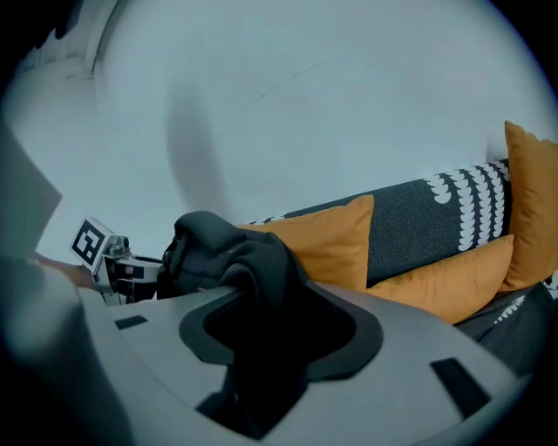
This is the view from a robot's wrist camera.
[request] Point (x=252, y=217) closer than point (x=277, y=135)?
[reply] no
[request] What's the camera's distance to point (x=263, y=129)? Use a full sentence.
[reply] As far as I can tell, point (x=263, y=129) is 27.3 centimeters from the camera.
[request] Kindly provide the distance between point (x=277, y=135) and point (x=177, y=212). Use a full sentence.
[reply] The distance from point (x=277, y=135) to point (x=177, y=212) is 60.7 centimeters.
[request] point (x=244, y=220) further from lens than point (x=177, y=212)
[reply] no
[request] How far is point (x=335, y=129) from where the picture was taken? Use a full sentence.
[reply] As far as I can tell, point (x=335, y=129) is 22.9 centimeters from the camera.
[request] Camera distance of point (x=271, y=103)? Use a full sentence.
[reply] From where the picture was taken, point (x=271, y=103) is about 23.5 centimeters away.
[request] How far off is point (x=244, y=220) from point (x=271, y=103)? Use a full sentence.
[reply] A string stretched from point (x=271, y=103) to point (x=244, y=220) would measure 34.8 centimeters.
